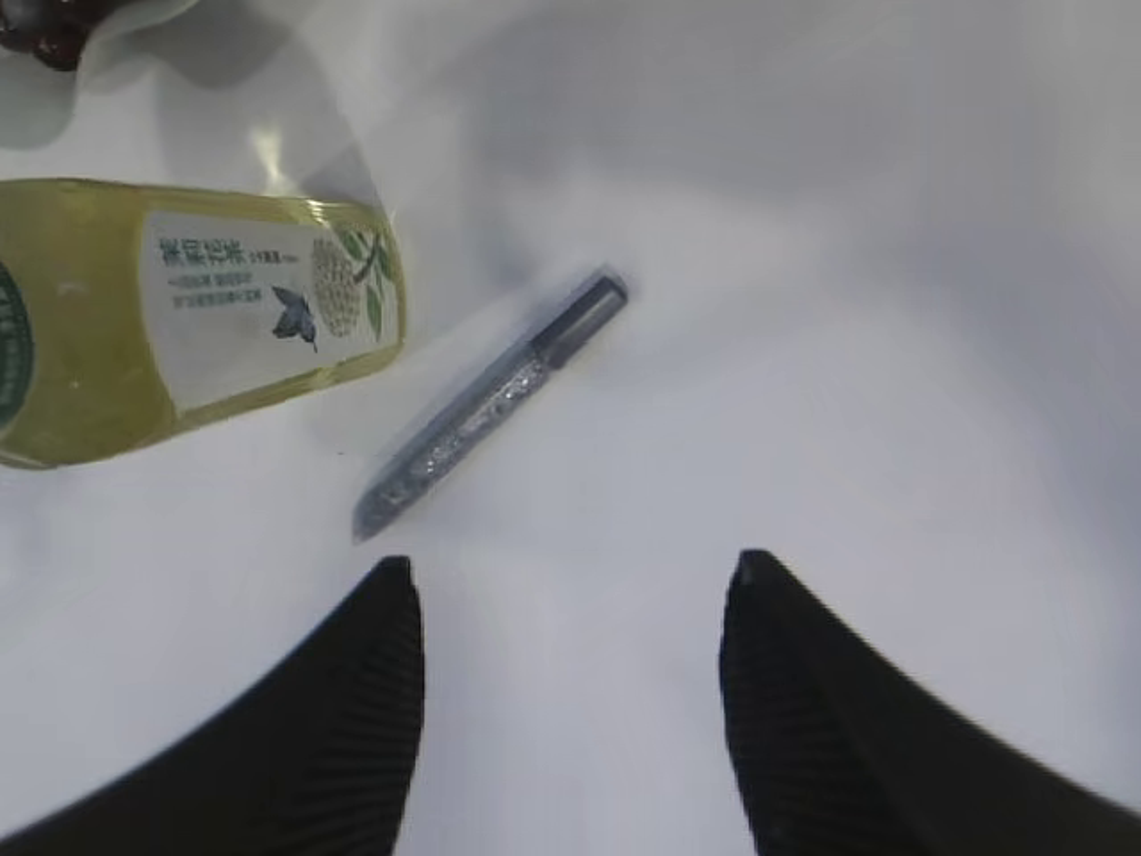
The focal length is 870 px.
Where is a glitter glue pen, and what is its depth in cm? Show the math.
Position in the image: (491, 403)
Opposite edges: (353, 529), (615, 277)
Apparent size = sqrt((615 - 353)**2 + (529 - 277)**2) = 364 px
Physical size ~ 12.9 cm
Distance = focal length * physical size / apparent size = 870 * 12.9 / 364 = 30.8 cm
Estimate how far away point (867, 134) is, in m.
0.26
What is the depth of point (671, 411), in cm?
28.6
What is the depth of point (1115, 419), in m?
0.26
